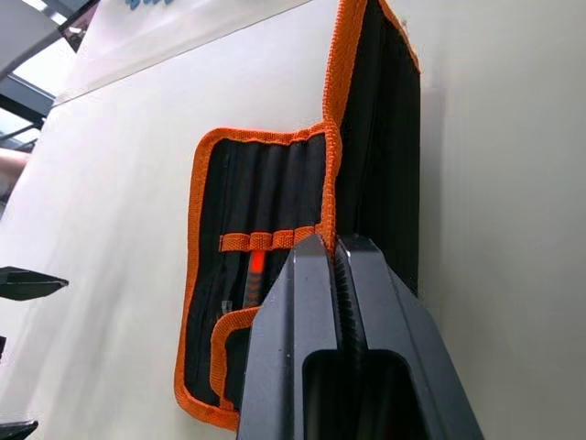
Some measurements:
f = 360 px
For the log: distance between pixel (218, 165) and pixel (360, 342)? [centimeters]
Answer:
Around 17.9 cm, point to point.
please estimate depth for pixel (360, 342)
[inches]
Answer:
I'd estimate 2.4 in.
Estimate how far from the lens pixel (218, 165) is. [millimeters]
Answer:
Its depth is about 223 mm.
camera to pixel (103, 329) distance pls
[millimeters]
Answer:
It's about 281 mm away.
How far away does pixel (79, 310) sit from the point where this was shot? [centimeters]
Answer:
Close to 31.3 cm.
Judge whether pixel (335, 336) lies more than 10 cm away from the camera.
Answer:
No
